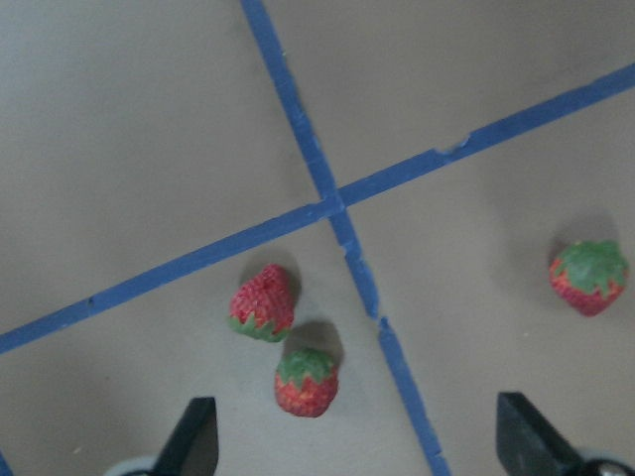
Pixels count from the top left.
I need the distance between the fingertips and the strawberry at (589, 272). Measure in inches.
4.7 inches
